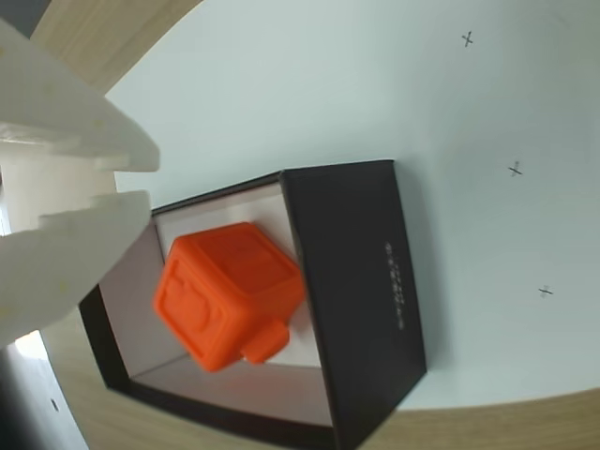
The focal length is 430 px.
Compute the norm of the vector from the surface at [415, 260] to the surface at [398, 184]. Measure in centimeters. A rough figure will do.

5 centimeters

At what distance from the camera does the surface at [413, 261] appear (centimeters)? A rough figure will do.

25 centimeters

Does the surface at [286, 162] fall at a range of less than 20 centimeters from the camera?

no

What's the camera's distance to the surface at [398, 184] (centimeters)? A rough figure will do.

25 centimeters

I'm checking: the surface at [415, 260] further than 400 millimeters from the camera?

no

